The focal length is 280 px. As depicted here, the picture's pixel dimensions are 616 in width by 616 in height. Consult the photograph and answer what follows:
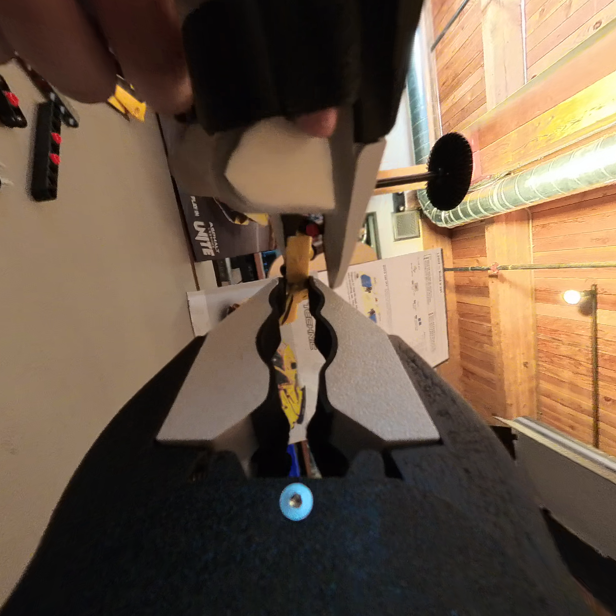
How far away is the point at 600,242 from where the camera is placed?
90.03 inches

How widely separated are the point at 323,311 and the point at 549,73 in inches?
106.01

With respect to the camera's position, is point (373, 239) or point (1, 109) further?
point (373, 239)

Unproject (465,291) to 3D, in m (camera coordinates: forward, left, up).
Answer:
(3.940, -2.198, 0.220)

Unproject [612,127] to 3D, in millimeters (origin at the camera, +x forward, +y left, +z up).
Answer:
(1727, -1826, 1084)

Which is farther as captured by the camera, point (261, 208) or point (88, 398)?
point (88, 398)

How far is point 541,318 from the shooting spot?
9.545ft

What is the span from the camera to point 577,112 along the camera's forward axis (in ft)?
5.914

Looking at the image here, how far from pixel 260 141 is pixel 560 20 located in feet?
12.357

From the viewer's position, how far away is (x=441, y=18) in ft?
11.436

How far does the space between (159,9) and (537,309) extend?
12.295ft

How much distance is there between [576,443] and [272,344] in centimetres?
78.4

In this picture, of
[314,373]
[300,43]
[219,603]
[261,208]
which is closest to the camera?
[219,603]

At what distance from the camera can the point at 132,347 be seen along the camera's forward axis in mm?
218

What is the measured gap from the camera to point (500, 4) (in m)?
2.540

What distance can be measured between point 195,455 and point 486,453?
2.51 inches

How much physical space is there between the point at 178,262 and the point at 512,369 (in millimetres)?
3677

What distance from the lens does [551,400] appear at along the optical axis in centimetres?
298.0

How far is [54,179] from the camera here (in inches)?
6.15

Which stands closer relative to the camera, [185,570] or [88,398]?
[185,570]

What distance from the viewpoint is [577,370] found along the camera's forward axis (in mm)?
2655

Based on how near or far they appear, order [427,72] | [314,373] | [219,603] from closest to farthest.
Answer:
[219,603] < [314,373] < [427,72]

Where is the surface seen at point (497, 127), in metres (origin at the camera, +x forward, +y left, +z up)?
(2.266, -1.505, 1.435)
